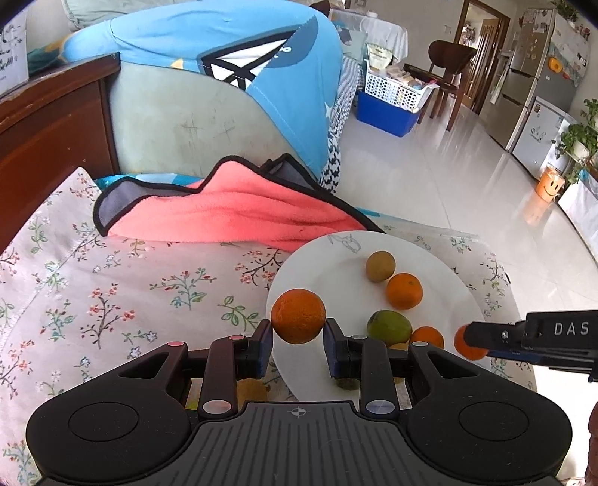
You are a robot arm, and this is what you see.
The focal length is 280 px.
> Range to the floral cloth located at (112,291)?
20.5 cm.
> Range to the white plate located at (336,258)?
25.6 cm.
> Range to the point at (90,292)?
19.9 cm.
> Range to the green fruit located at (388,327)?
19.2 cm.
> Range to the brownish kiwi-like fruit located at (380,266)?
23.9 cm.
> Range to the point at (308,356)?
18.7 cm.
